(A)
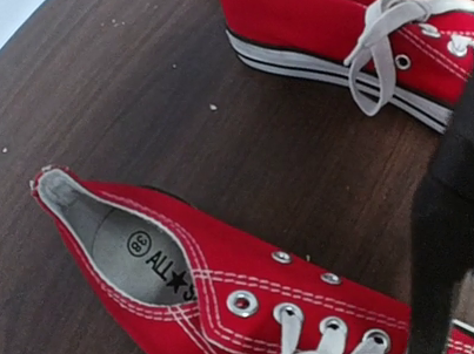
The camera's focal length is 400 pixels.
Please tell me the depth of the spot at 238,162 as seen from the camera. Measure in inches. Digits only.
8.8

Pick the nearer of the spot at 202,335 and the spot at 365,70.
spot at 202,335

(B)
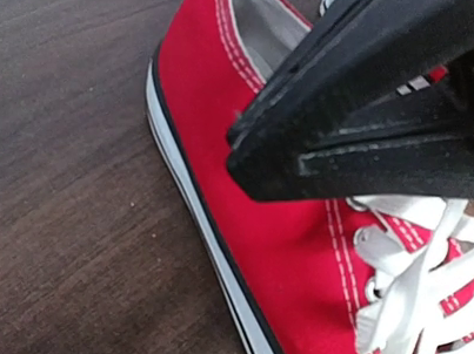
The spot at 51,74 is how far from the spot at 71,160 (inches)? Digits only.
2.0

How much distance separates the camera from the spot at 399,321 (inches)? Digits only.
3.9

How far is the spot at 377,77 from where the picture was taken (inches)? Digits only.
2.4

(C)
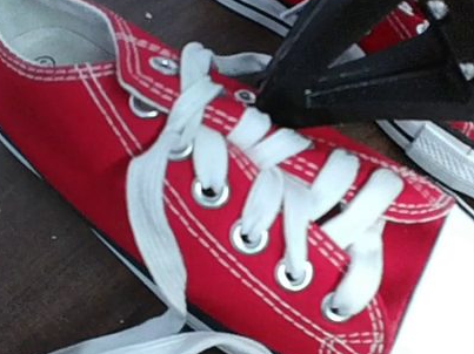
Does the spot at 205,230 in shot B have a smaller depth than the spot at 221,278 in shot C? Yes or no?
No.

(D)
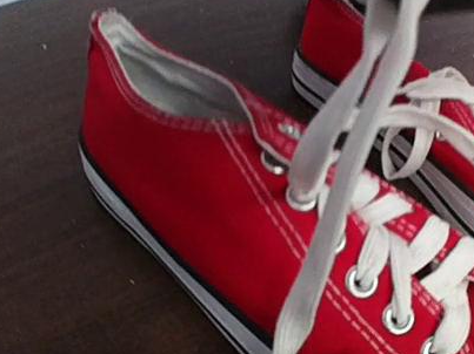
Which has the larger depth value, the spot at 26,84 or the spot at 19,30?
spot at 19,30

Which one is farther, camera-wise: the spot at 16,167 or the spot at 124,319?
spot at 16,167

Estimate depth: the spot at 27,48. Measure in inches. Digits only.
11.2

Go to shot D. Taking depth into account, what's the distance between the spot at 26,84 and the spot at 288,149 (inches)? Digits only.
8.6

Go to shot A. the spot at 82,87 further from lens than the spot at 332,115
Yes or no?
Yes.

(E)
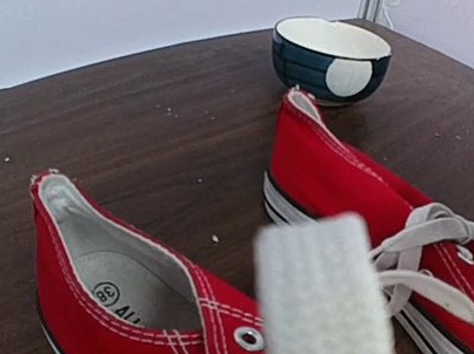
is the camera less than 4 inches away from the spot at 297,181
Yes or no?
No.

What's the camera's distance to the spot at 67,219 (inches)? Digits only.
5.8

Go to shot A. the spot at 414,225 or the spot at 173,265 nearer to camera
spot at 414,225

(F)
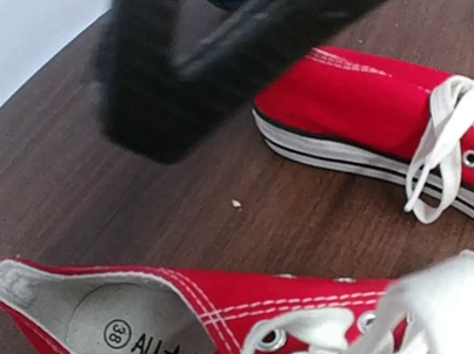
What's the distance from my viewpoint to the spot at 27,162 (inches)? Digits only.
10.9

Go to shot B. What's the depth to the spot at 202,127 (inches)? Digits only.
5.2

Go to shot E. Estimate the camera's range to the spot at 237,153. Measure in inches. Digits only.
11.6

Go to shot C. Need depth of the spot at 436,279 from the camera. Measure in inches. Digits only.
4.2

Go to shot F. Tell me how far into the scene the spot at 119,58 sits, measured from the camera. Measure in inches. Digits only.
2.2

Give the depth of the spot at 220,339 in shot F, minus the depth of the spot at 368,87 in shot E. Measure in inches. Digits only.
-8.8

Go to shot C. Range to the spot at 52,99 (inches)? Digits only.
4.3

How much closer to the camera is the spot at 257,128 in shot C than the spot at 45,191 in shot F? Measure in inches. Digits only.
5.4

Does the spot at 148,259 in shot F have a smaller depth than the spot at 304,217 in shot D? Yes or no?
No.

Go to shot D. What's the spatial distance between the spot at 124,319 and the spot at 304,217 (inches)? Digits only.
3.3

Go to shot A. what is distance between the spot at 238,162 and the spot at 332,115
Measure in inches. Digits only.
2.4

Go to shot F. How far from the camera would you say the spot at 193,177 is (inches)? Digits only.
8.9

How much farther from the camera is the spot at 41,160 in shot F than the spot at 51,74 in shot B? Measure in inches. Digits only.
3.9

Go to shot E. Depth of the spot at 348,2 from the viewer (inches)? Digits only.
25.9

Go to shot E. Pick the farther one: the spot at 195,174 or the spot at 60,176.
spot at 195,174

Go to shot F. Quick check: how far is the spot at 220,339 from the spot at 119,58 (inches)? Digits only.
3.2

